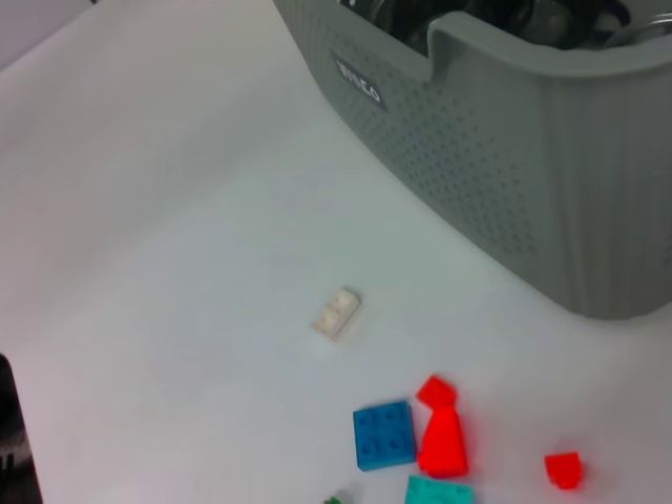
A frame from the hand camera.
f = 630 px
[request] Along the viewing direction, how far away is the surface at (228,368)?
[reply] It's roughly 41.1 cm from the lens.
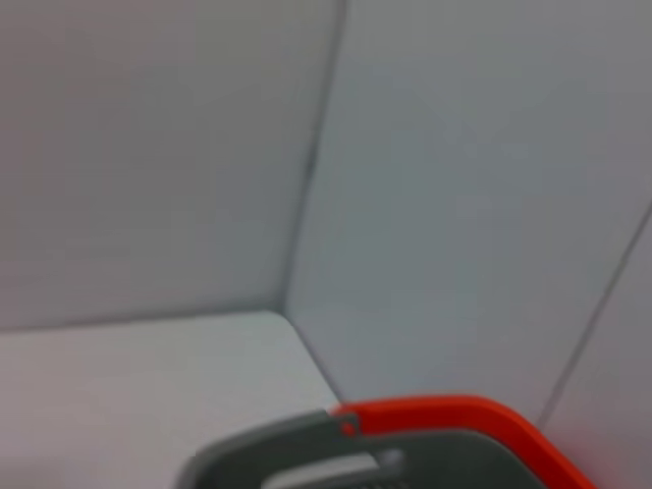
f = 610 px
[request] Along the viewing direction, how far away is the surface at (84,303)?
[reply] It's roughly 68.6 cm from the lens.
